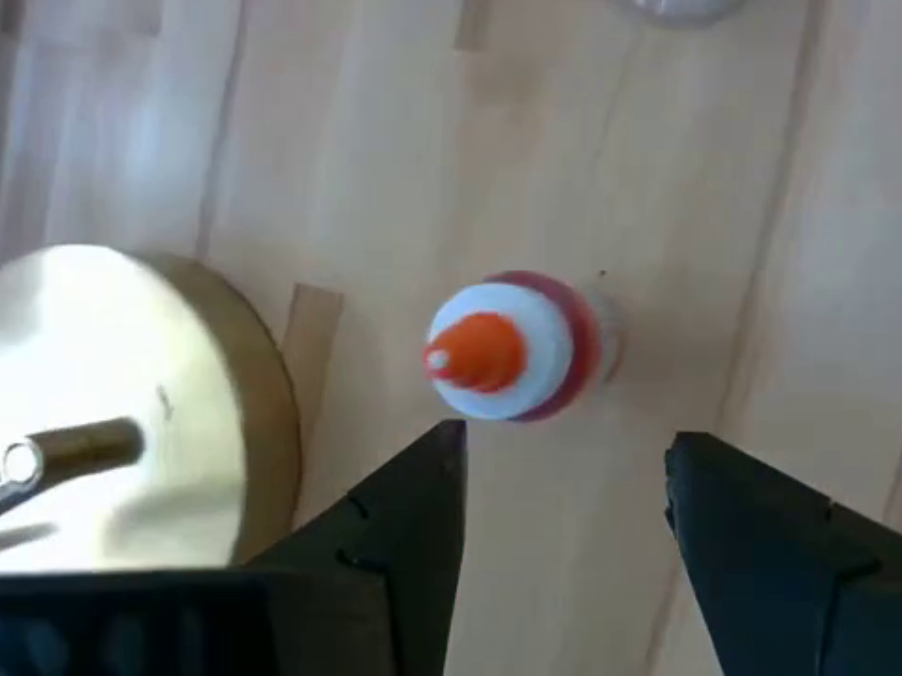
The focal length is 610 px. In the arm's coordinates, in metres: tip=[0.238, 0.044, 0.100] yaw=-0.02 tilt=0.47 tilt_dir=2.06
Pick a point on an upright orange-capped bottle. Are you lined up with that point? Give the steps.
Upright orange-capped bottle: at (513, 352)
Where the gripper would land: (620, 417)
Gap right in the image ≈ -0.011 m
Gap up in the image ≈ 0.018 m
Image right, in the arm's axes = (cos(yaw), sin(yaw)) = (cos(-0.02), sin(-0.02)) = (1.000, -0.020)
Image up, in the arm's axes = (-sin(yaw), cos(yaw)) = (0.020, 1.000)
Move = gap right × image right + gap up × image up = -0.011 × (1.000, -0.020) + 0.018 × (0.020, 1.000) = (-0.011, 0.018) m
Goal = tip + move = (0.238, 0.044) + (-0.011, 0.018) = (0.227, 0.062) m
Distance to move = √((-0.011)² + 0.018²) = 0.021 m
Lined up (within 0.02 m)? 0.021 ≥ 0.02, so no
